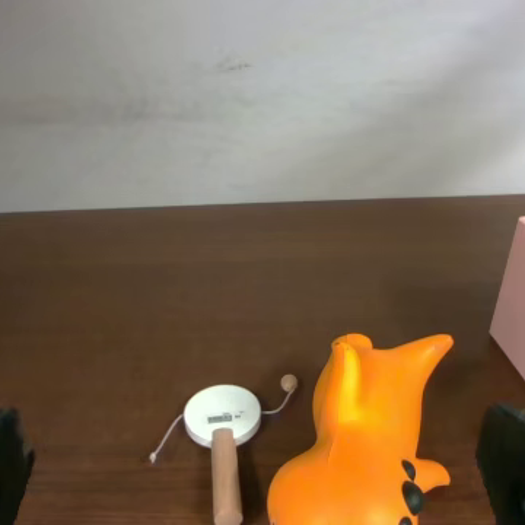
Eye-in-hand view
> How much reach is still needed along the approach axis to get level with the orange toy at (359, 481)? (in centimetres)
7
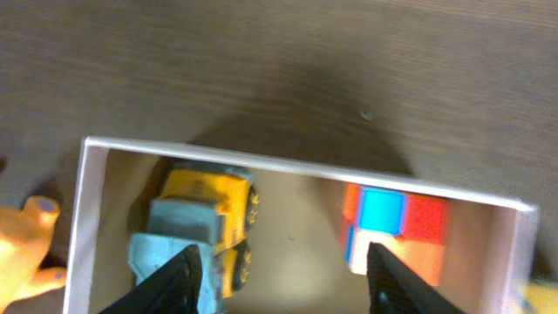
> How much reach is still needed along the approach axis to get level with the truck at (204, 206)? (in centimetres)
6
